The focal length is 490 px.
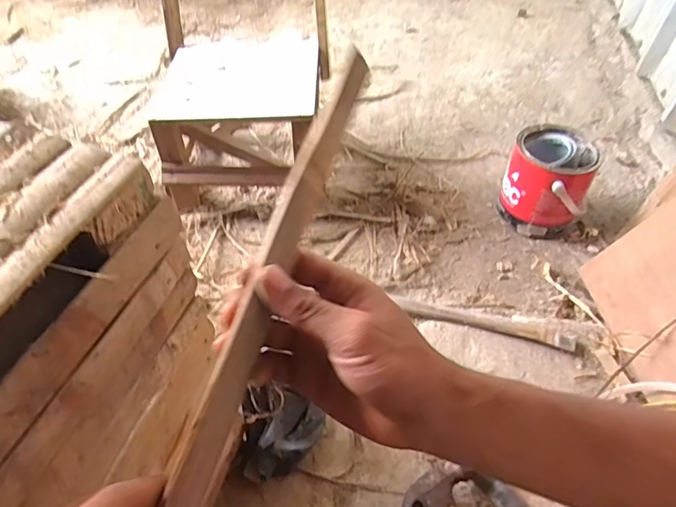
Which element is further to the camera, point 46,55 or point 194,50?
point 46,55

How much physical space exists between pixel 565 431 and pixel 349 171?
83.7 centimetres

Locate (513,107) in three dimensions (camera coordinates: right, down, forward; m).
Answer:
(0.452, -0.377, 1.260)

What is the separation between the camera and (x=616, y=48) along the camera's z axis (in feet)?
4.846

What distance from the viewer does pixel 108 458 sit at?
1.098 feet

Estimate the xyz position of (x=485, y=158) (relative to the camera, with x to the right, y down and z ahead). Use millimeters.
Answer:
(334, -213, 1106)

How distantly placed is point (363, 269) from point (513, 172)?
0.336m

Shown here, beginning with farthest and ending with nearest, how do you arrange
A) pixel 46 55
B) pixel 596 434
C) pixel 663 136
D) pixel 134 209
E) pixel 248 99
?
pixel 46 55
pixel 663 136
pixel 248 99
pixel 134 209
pixel 596 434

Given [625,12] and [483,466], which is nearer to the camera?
[483,466]

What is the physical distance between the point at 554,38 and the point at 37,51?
151.9cm

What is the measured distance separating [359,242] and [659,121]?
2.757ft

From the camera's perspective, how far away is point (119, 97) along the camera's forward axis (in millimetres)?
1247

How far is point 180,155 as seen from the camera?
89.7 cm

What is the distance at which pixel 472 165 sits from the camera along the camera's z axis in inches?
42.91

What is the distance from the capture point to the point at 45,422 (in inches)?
10.65

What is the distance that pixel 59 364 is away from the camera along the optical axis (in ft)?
0.880

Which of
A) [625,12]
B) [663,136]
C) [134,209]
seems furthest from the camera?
[625,12]

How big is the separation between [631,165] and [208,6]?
1345 millimetres

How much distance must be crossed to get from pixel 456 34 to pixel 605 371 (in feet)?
3.714

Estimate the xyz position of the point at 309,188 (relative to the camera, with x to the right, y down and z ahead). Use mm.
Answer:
(-16, -37, 283)

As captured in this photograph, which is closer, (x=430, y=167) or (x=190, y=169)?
(x=190, y=169)

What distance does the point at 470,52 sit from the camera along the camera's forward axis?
1.422m

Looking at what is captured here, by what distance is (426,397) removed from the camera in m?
0.250
